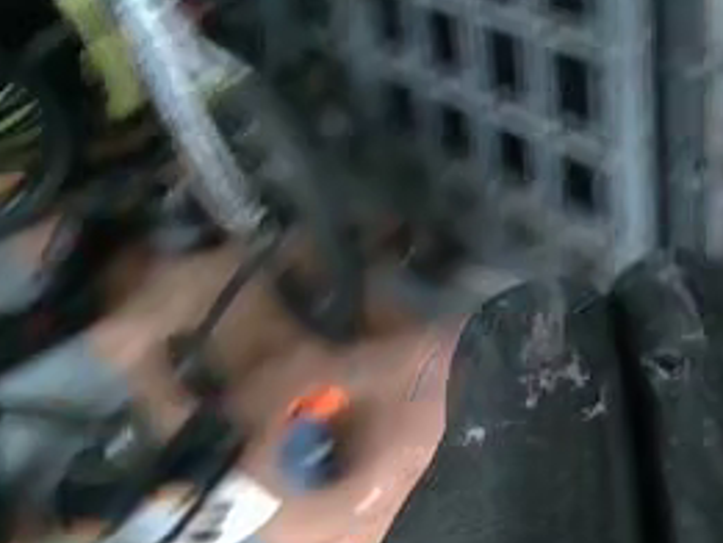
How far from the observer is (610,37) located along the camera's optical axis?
118.0cm

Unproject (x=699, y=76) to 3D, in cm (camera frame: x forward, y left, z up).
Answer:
(114.8, -35.5, 20.6)

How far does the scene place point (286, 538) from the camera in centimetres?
124.2

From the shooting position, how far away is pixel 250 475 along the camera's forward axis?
4.364 ft

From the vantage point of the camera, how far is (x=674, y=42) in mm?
1145

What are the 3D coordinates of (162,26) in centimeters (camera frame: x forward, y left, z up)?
(152.3, 25.3, 31.9)

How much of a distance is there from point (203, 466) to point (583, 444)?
1299 millimetres

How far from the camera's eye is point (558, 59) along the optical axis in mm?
1293

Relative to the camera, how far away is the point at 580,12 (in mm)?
1237

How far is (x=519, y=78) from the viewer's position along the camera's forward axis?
53.64 inches

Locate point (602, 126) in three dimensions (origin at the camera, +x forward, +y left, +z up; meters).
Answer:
(1.266, -0.276, 0.167)

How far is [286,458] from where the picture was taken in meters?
1.305

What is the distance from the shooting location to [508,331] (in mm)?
82
